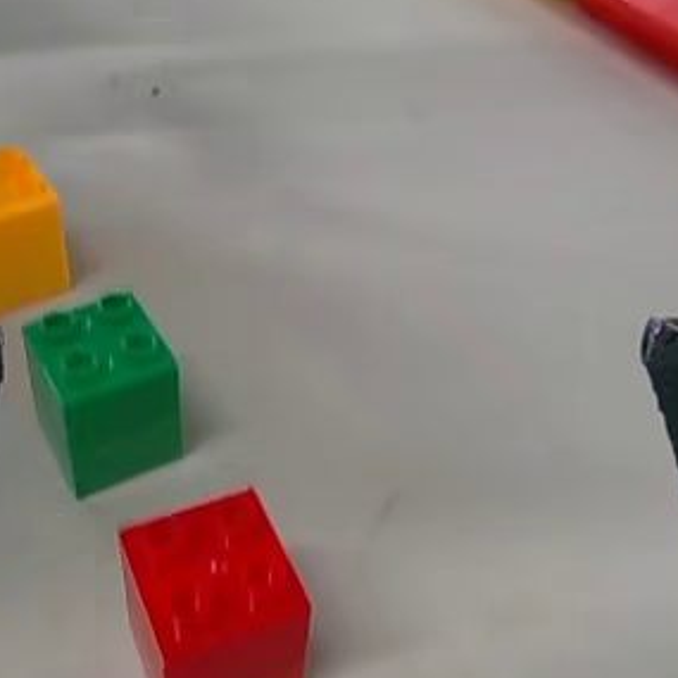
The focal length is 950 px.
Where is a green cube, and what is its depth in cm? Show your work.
Position in the image: (101, 362)
Edge pixels: (74, 309), (140, 472)
Size in the image = sqrt((140 - 74)^2 + (472 - 309)^2) = 176 px
Physical size ≈ 4.5 cm
Distance = focal length * physical size / size in the image = 950 * 4.5 / 176 = 24.3 cm
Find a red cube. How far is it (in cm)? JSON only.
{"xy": [217, 605], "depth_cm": 18.1}
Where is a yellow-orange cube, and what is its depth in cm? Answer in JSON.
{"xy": [1, 208], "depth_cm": 26.9}
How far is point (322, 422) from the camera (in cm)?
26.1
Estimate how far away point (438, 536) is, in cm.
23.3
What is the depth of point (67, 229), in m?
0.319
